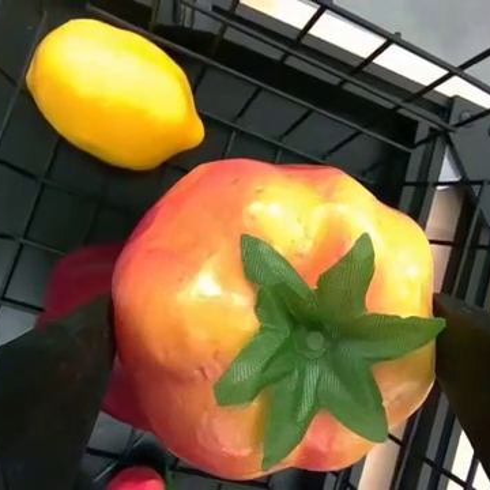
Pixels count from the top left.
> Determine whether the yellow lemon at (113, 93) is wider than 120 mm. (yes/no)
no
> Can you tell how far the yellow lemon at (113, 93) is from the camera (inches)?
roughly 6.5 in
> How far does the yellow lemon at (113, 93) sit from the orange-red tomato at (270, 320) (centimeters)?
roughly 11.9 cm
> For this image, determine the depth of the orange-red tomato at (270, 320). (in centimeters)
roughly 8.7 cm
